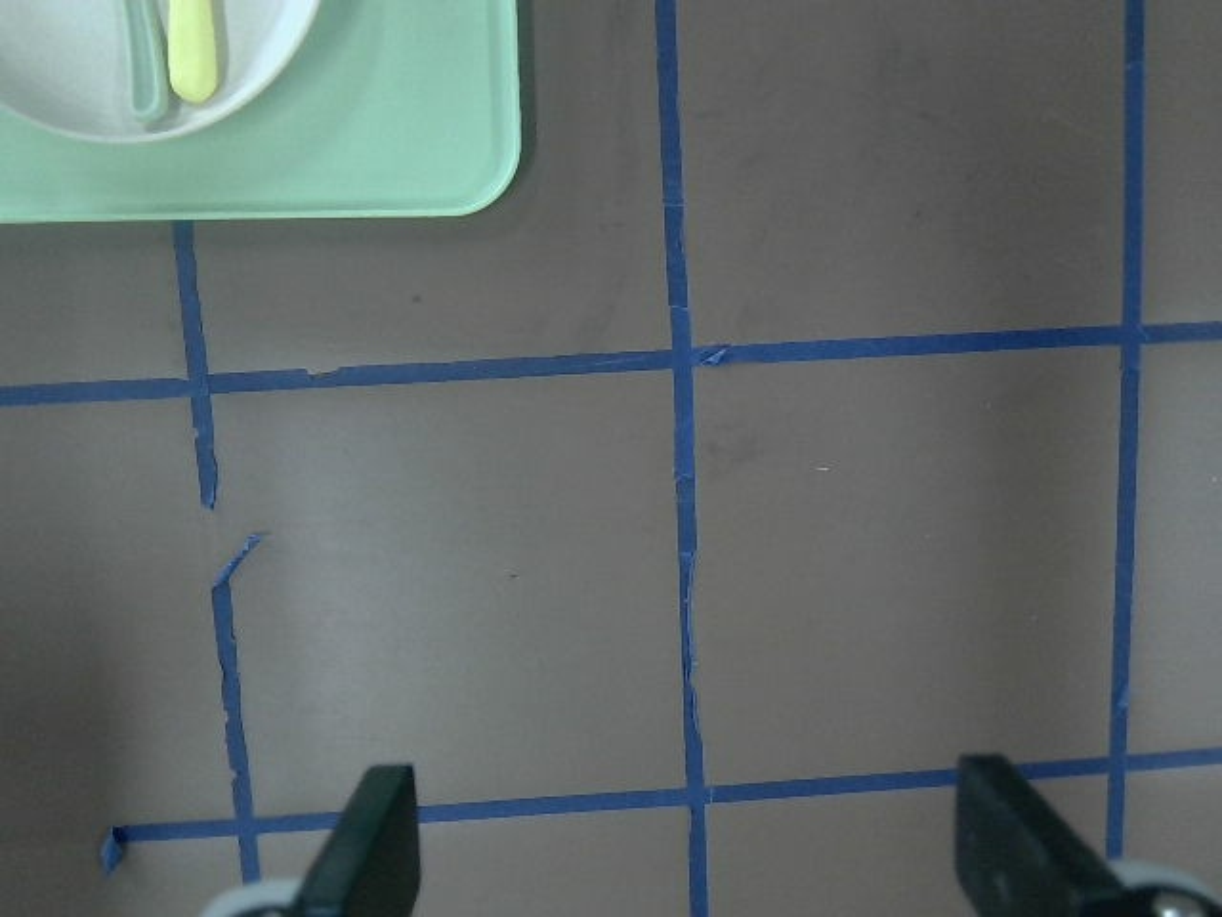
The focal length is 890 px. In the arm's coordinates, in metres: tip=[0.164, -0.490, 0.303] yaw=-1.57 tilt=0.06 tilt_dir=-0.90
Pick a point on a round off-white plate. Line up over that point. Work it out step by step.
Round off-white plate: at (65, 81)
Spot straight below the gripper: (614, 534)
Gap right in the image ≈ -0.257 m
Gap up in the image ≈ 0.228 m
Image right, in the arm's axes = (cos(yaw), sin(yaw)) = (cos(-1.57), sin(-1.57)) = (0.001, -1.000)
Image up, in the arm's axes = (-sin(yaw), cos(yaw)) = (1.000, 0.001)
Move = gap right * image right + gap up * image up = -0.257 * (0.001, -1.000) + 0.228 * (1.000, 0.001) = (0.228, 0.257) m
New position = tip + move = (0.164, -0.490) + (0.228, 0.257) = (0.392, -0.233) m
Distance to move = sqrt(0.228^2 + 0.257^2) = 0.344 m
Lined up already (within 0.02 m)? 0.344 >= 0.02, so no
